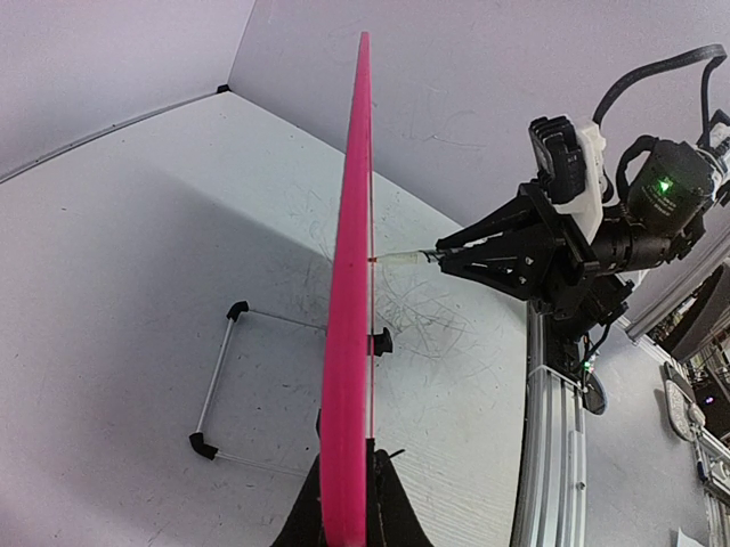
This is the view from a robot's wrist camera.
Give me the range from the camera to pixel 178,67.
583 millimetres.
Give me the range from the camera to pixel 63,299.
297 millimetres.
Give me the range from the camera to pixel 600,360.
611 millimetres.
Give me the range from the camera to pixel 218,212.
471 millimetres.
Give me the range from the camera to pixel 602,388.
548 millimetres.
